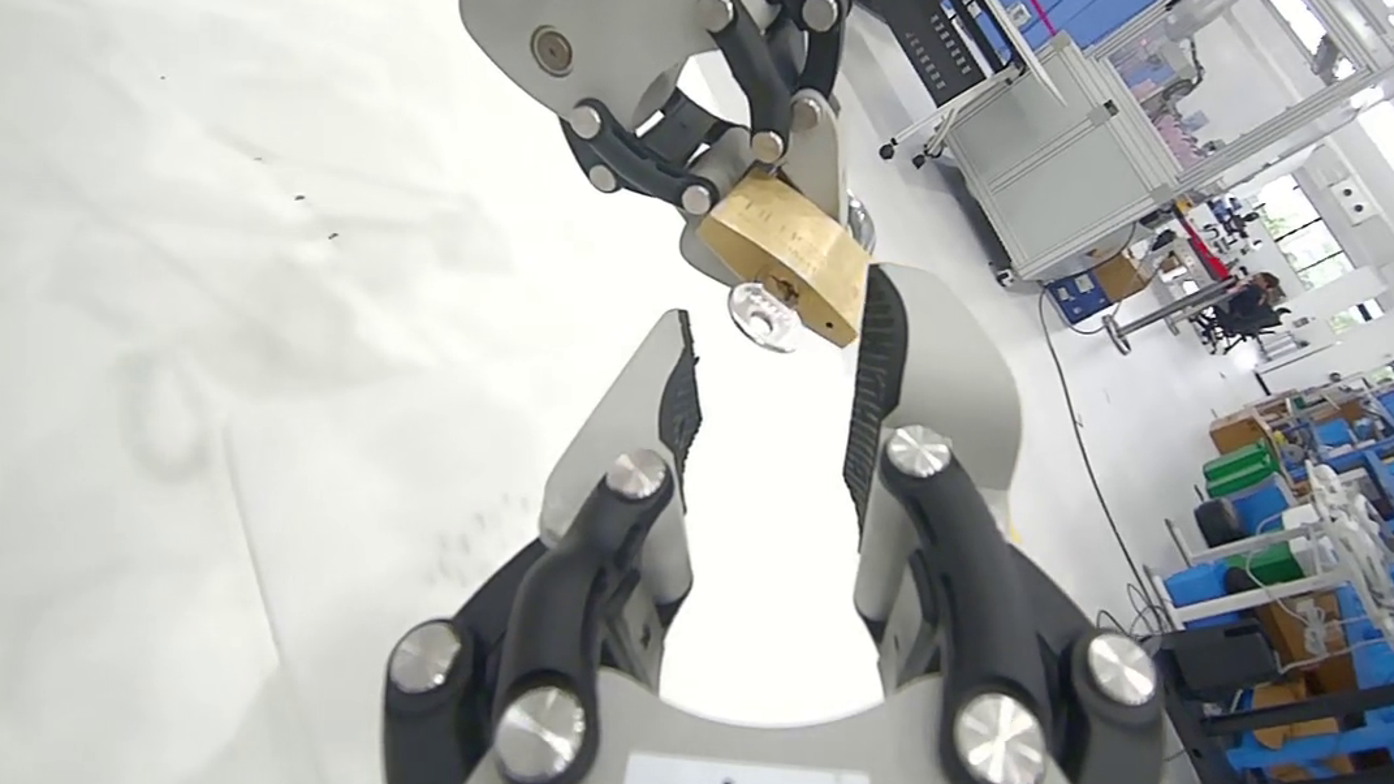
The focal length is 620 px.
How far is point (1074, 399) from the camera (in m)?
2.955
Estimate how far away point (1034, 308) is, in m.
3.153
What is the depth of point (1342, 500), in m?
2.136
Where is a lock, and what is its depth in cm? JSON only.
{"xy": [793, 250], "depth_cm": 14.9}
